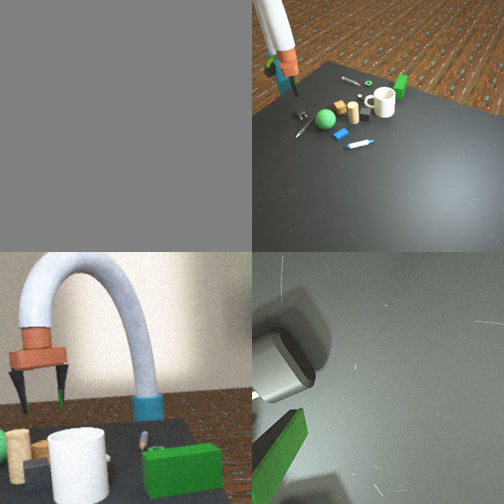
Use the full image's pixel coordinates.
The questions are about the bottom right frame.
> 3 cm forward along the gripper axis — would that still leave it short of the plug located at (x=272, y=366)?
Yes
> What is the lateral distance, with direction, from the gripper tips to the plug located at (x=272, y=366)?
Left by 7.2 cm
